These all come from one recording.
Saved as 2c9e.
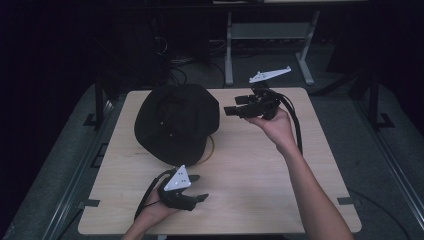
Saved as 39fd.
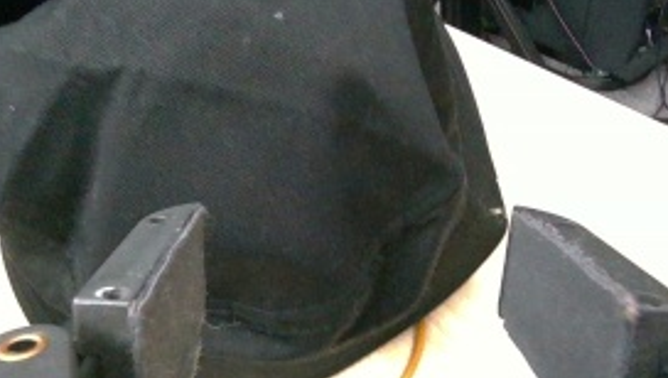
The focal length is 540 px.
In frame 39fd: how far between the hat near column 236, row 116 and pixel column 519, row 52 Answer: 144.6 cm
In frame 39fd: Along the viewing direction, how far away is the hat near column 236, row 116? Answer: 14.9 cm
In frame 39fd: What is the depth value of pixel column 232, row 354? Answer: 18.2 cm
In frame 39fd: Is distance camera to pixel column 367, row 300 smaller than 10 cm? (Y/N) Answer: N
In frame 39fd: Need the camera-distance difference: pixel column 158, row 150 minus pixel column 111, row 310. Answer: 8.4 cm
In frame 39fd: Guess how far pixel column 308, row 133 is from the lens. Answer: 15.4 cm
